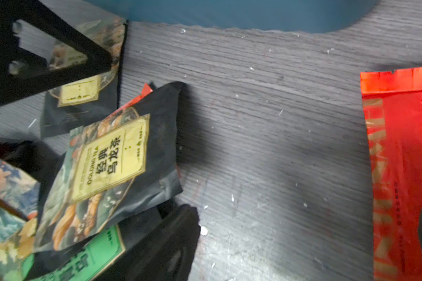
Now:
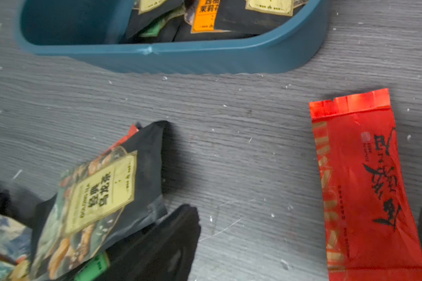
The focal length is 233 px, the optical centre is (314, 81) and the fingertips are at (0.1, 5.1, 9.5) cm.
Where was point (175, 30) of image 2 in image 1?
out of view
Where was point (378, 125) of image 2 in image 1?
out of view
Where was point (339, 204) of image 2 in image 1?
[395, 205]
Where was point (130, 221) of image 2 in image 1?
[141, 196]
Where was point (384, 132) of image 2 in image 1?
out of view
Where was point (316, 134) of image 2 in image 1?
[368, 114]
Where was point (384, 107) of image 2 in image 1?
out of view
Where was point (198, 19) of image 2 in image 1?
out of view
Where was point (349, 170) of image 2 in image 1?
[411, 165]
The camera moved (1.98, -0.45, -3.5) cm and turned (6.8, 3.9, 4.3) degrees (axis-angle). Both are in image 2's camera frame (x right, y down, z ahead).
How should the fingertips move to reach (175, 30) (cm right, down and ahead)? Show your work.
Same point in image 1: out of view, so can't triangulate
Depth by eye ≈ 19.5 cm
Right of the camera ≈ -11.6 cm
Down from the camera ≈ -4.0 cm
From the fingertips = (right, down, depth) - fingertips = (-11.6, -4.0, 19.5) - (0.1, 5.1, 9.5) = (-11.7, -9.1, 10.0) cm
Between the fingers? no
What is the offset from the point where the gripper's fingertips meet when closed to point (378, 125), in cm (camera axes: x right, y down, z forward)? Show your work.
Same point in image 1: out of view, so can't triangulate
Depth by eye ≈ 14.7 cm
Right of the camera ≈ 4.0 cm
Down from the camera ≈ 2.5 cm
From the fingertips = (right, down, depth) - fingertips = (4.0, 2.5, 14.7) - (0.1, 5.1, 9.5) = (3.9, -2.6, 5.2) cm
Between the fingers? no
